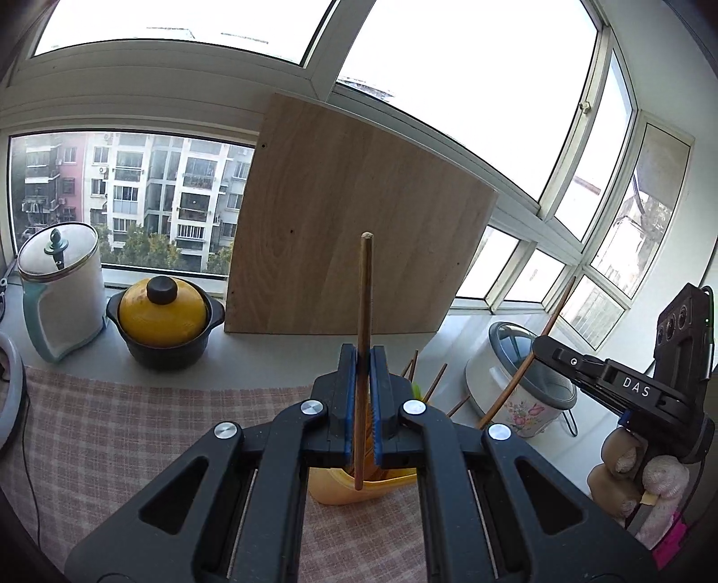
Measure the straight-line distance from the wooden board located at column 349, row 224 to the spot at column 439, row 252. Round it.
~24 cm

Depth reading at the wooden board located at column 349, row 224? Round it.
~47 cm

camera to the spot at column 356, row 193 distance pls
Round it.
~45 cm

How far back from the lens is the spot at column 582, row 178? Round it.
~89 cm

